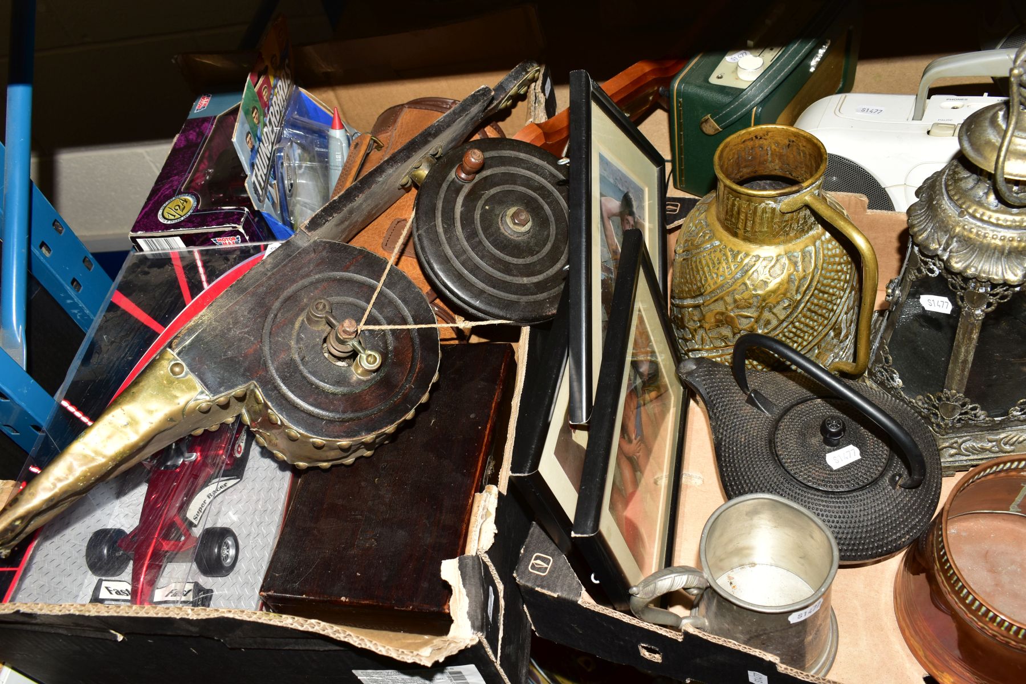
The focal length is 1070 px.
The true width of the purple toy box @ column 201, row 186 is 107mm.
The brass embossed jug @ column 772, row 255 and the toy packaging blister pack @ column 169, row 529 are 467mm apart.
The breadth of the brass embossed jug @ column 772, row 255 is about 157mm.
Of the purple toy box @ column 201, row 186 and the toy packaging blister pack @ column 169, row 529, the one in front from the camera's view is the toy packaging blister pack.
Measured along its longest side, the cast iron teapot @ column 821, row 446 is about 195mm.
